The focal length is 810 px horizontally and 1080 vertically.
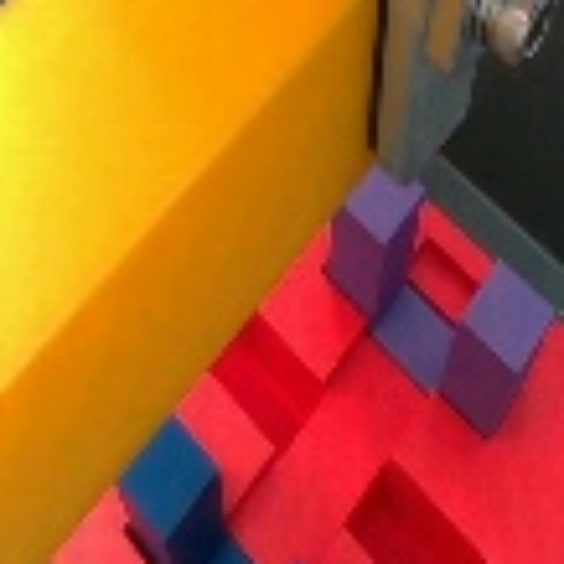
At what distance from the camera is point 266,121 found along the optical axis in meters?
0.12

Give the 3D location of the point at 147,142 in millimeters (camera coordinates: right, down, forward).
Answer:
(-19, -15, 111)

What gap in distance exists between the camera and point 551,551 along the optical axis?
1.191ft

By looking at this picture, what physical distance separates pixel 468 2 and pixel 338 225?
0.26m

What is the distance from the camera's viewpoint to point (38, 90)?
0.12 metres

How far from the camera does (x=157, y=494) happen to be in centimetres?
31.5

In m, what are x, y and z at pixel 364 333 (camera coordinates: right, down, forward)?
(0.042, 0.019, 0.413)

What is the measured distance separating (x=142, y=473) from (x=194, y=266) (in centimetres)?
20.9

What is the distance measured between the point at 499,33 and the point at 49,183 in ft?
0.22

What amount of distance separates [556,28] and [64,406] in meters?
0.37

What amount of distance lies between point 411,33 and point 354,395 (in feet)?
0.95

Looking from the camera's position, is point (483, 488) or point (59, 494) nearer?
point (59, 494)

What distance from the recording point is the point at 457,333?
35.0 cm

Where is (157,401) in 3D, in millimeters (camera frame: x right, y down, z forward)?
(-21, 15, 135)

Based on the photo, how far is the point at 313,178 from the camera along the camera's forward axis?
13.9 centimetres

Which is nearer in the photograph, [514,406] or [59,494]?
[59,494]

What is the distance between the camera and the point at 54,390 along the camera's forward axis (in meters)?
0.11

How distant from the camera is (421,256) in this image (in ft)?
1.41

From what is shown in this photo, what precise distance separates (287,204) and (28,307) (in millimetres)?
49

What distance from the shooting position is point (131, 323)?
0.12 m

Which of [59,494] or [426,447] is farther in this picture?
[426,447]
